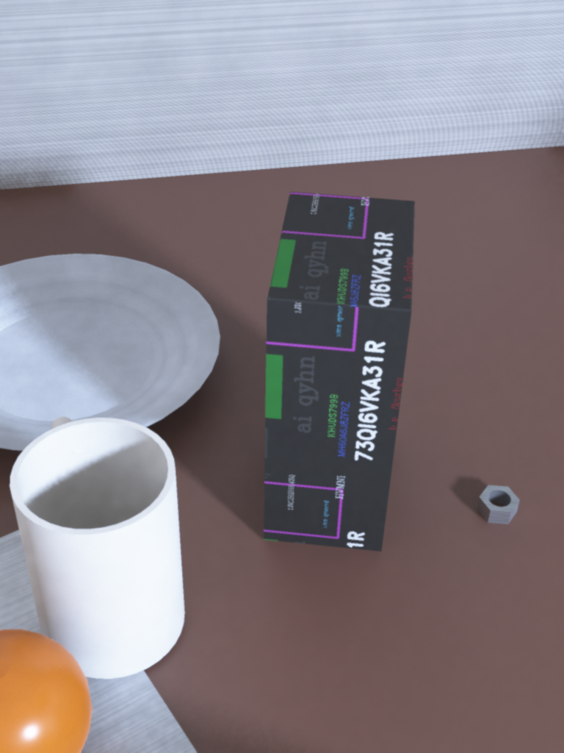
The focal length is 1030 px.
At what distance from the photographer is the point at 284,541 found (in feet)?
1.82

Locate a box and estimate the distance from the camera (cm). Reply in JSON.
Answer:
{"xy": [335, 367], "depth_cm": 47.5}

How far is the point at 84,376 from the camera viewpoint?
0.65 metres

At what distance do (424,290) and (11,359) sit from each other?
291 millimetres

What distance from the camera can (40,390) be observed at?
642mm

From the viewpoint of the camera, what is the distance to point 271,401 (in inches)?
19.40

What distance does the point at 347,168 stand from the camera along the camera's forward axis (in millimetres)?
874

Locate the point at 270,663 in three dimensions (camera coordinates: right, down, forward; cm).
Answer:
(-0.5, 13.9, 49.8)

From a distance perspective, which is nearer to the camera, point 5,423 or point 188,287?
point 5,423

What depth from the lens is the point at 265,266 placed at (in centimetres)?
75.9

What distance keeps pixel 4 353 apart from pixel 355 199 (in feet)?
0.90

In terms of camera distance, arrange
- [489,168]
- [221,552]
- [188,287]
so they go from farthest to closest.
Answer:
[489,168]
[188,287]
[221,552]

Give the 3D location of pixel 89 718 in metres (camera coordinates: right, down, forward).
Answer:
(-0.081, 0.145, 0.437)

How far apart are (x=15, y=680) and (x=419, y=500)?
0.840 feet

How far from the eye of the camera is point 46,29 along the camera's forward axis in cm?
76.1

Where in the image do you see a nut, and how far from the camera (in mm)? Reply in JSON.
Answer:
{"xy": [500, 498], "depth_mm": 579}

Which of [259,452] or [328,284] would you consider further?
[259,452]

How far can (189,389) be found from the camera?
622 millimetres

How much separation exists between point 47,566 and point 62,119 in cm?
46.8
